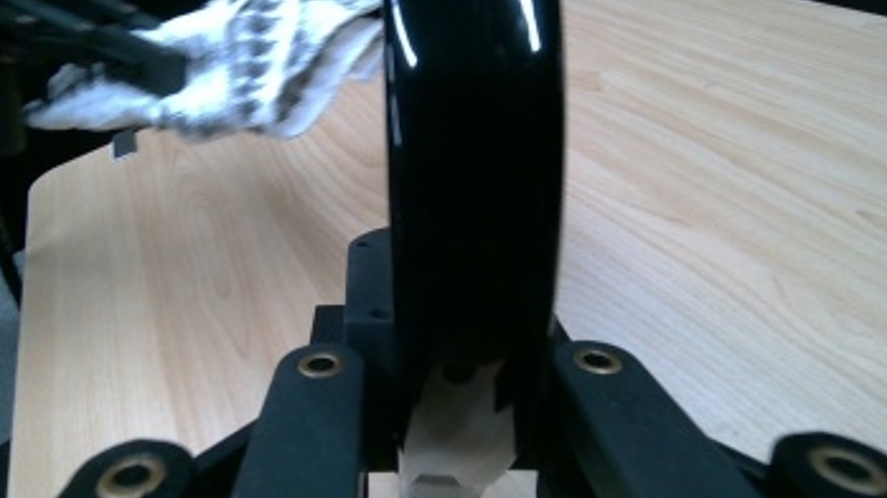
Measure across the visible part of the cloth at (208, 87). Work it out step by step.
Actual span ≈ 6.0 cm
Endpoints: (195, 14), (218, 136)
Apparent span = √((218 - 195)² + (136 - 14)²) = 124 px
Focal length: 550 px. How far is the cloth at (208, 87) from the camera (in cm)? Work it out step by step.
Depth = focal length × actual span / apparent span = 550 × 6.0 / 124 = 26.6 cm
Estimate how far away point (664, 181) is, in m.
0.31
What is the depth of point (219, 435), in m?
0.26
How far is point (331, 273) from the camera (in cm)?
31.6
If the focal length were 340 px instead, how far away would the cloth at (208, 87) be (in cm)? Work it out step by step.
Depth = focal length × actual span / apparent span = 340 × 6.0 / 124 = 16.5 cm
